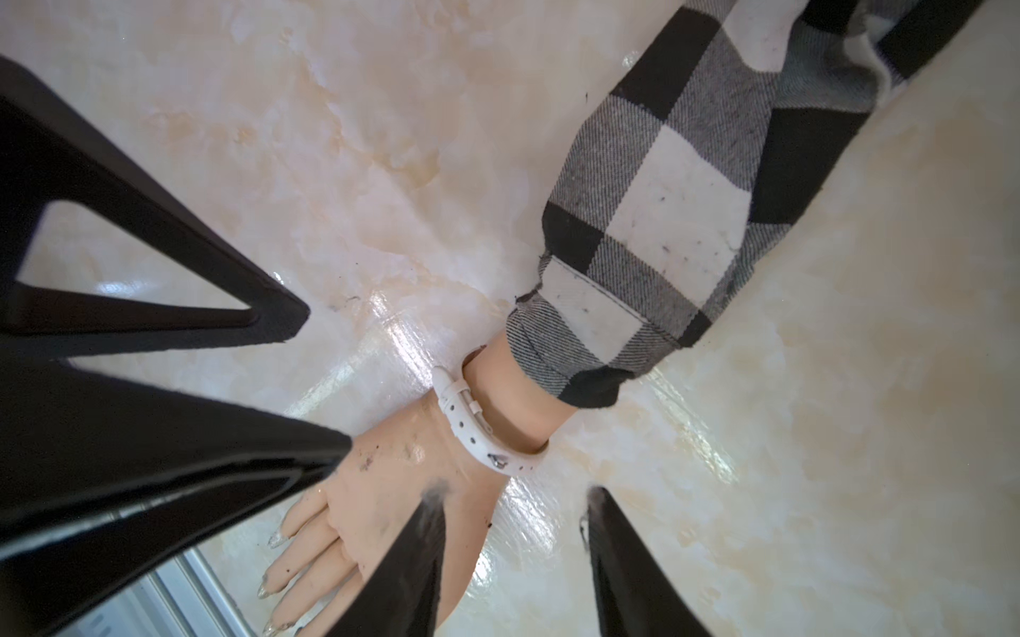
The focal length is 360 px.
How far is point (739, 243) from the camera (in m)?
0.115
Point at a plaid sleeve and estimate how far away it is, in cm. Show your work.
Position in the image: (706, 151)
Edges: (623, 79), (795, 222)
Size in pixels = sqrt((795 - 623)^2 + (222 - 79)^2) = 224 px
Actual size ≈ 7.2 cm
Depth = focal length * actual size / size in pixels = 360 * 7.2 / 224 = 11.6 cm
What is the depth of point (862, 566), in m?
0.159
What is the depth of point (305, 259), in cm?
20.3
